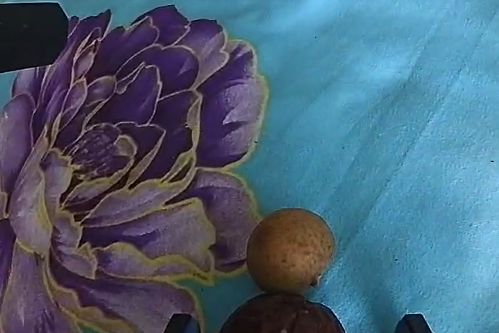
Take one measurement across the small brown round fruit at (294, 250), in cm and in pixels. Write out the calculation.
Real size ≈ 2.5 cm
Edges: (247, 248), (334, 253)
Apparent size = √((334 − 247)² + (253 − 248)²) = 87 px
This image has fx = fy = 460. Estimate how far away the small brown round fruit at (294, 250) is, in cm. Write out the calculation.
Depth = focal length × real size / apparent size = 460 × 2.5 / 87 = 13.2 cm
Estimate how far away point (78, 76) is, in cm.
20.0
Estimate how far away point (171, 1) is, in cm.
21.4
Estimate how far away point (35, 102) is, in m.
0.200
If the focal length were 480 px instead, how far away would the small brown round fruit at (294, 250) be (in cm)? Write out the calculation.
Depth = focal length × real size / apparent size = 480 × 2.5 / 87 = 13.8 cm
